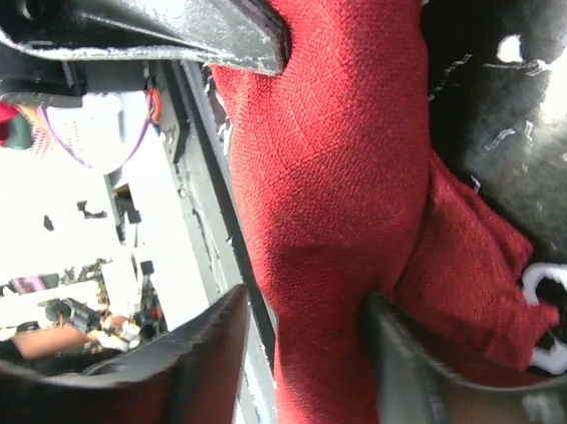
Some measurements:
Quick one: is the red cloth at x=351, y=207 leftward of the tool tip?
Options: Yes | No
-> No
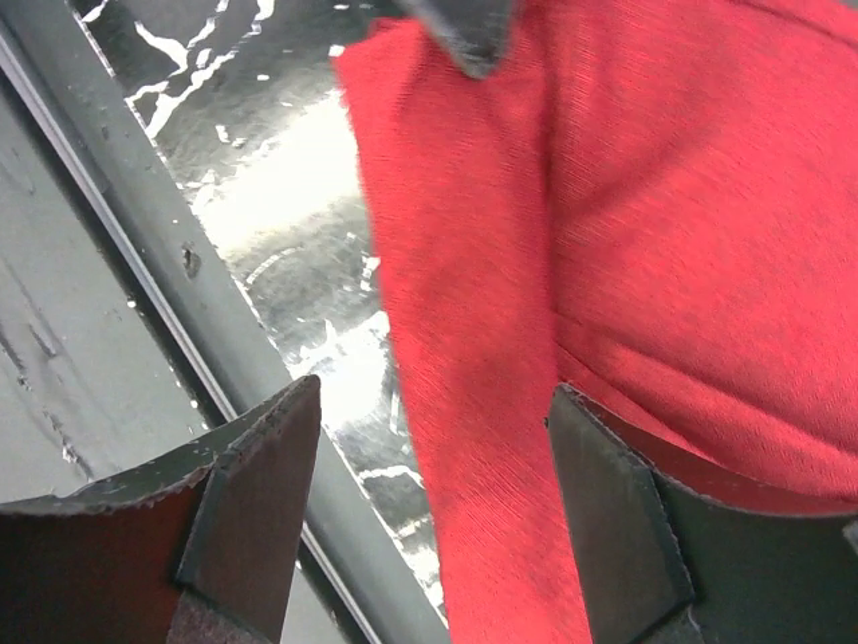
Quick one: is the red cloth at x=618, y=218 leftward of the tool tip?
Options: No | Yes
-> No
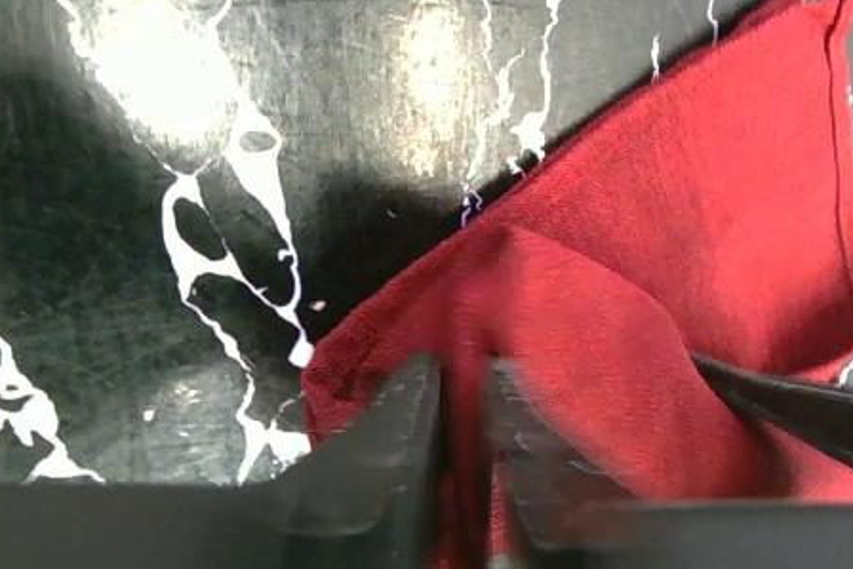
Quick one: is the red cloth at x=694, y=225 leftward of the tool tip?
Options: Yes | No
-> No
